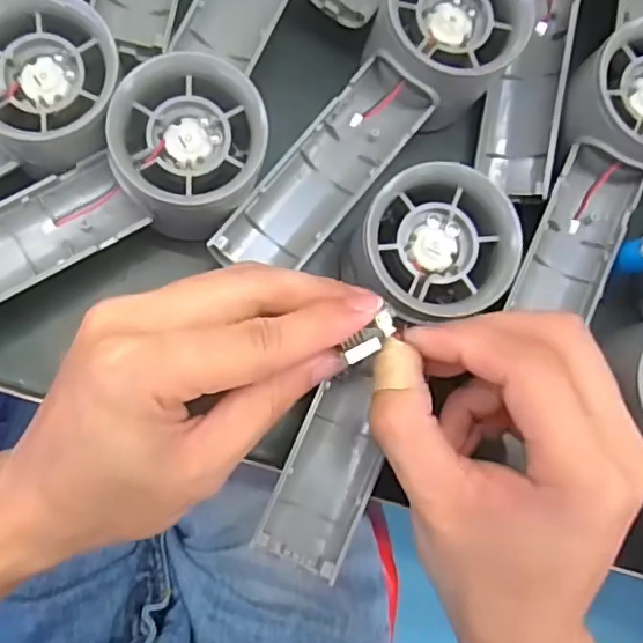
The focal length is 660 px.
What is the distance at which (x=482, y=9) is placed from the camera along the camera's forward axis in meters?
0.27

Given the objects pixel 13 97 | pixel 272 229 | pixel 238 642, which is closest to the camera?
pixel 13 97

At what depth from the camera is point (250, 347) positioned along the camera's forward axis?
0.20 metres

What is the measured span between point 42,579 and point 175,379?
273 millimetres

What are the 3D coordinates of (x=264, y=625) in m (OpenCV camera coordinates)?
(-0.036, 0.184, 0.399)

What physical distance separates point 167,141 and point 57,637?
0.31 metres

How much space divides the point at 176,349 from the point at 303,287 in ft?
0.16

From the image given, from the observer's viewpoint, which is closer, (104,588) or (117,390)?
(117,390)

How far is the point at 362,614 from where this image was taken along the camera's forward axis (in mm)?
409

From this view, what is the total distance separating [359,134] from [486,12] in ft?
0.22

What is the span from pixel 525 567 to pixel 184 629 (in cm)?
24.8

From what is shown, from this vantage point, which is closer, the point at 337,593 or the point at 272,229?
the point at 272,229

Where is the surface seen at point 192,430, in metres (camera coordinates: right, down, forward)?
(-0.042, 0.036, 0.211)

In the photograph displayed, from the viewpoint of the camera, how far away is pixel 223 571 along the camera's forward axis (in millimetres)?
399

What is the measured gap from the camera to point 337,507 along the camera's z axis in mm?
255

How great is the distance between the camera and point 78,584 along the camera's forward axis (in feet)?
1.29

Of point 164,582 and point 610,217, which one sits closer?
point 610,217

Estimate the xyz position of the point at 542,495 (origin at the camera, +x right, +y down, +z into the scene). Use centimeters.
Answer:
(6.6, 5.3, 20.7)

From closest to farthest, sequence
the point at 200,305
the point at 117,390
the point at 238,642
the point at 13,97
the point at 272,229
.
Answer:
the point at 117,390 → the point at 200,305 → the point at 13,97 → the point at 272,229 → the point at 238,642

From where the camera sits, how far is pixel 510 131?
1.000 feet

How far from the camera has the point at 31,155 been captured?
0.24 m

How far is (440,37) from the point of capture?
0.27 m

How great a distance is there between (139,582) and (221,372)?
27.6 cm
